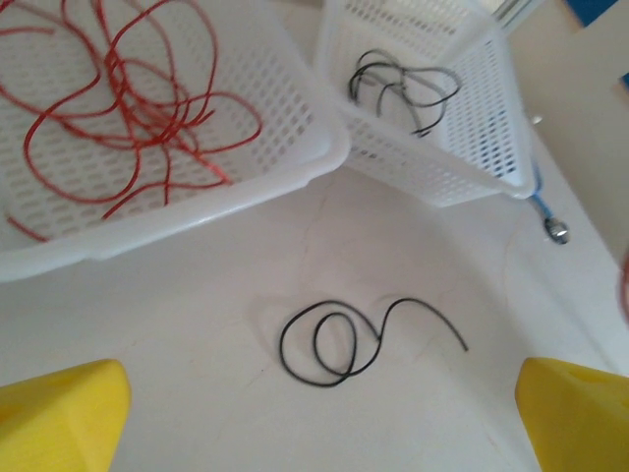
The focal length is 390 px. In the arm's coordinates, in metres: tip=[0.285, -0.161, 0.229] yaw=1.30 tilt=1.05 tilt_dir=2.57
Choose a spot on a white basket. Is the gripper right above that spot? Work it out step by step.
White basket: pixel (428, 164)
Spot straight below the gripper: (179, 429)
Offset right in the picture ≈ 0.182 m
Offset up in the picture ≈ 0.229 m
Picture right, in the arm's axes = (cos(yaw), sin(yaw)) = (cos(1.30), sin(1.30)) = (0.267, 0.964)
Picture up, in the arm's axes = (-sin(yaw), cos(yaw)) = (-0.964, 0.267)
Move = offset right × picture right + offset up × picture up = 0.182 × (0.267, 0.964) + 0.229 × (-0.964, 0.267) = (-0.172, 0.237) m
Goal = tip + move = (0.285, -0.161) + (-0.172, 0.237) = (0.113, 0.076) m
Distance to move = √((-0.172)² + 0.237²) = 0.293 m
Lined up (within 0.02 m)? 0.293 ≥ 0.02, so no
